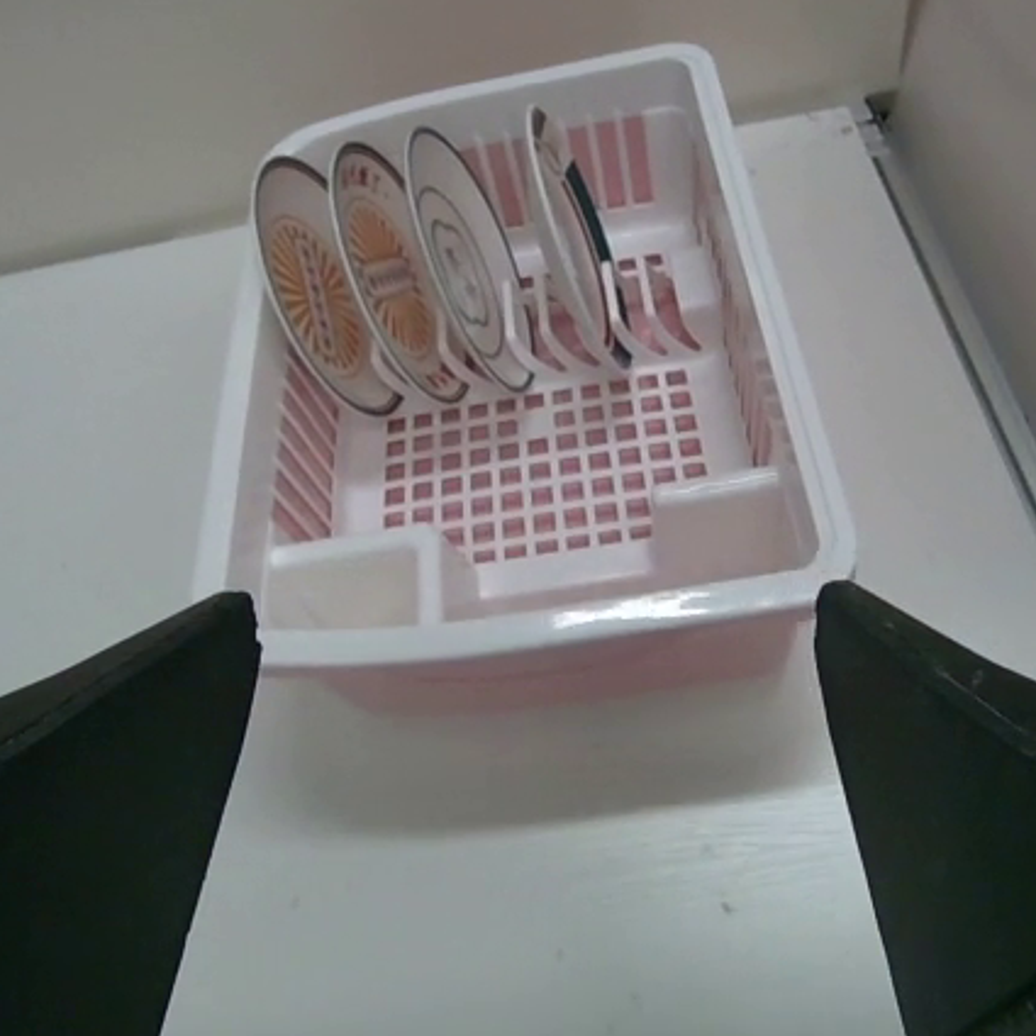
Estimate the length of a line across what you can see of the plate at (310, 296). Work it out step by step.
True size ≈ 16.7 cm
Edges: (270, 162), (358, 410)
Size in pixels = √((358 − 270)² + (410 − 162)²) = 263 px
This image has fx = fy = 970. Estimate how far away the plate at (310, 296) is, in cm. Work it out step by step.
Depth = focal length × true size / size in pixels = 970 × 16.7 / 263 = 61.6 cm
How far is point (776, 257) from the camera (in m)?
0.74
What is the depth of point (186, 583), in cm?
64.8
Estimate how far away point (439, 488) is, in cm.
64.1
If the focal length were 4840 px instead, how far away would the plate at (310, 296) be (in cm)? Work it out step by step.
Depth = focal length × true size / size in pixels = 4840 × 16.7 / 263 = 307.3 cm
